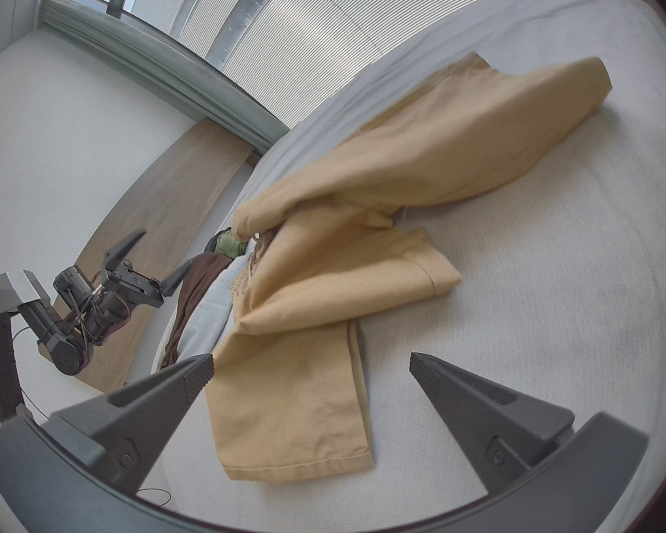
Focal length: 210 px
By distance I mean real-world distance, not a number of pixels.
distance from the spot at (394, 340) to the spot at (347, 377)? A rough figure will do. Estimated: 4 cm.
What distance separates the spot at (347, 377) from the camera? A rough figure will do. 13 cm from the camera.
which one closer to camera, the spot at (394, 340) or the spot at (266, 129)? That's the spot at (394, 340).
